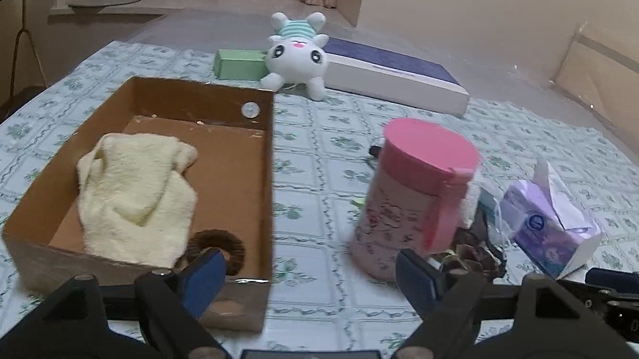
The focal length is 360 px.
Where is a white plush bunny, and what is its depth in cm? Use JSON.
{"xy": [297, 57], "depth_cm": 65.7}
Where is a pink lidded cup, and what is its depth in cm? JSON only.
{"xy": [411, 200], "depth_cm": 28.8}
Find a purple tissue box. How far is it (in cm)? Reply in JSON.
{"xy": [554, 229], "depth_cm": 35.3}
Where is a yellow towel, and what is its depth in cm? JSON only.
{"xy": [140, 200], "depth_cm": 30.1}
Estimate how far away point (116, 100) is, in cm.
41.7
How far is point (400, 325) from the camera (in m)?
0.29
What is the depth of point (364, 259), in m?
0.34
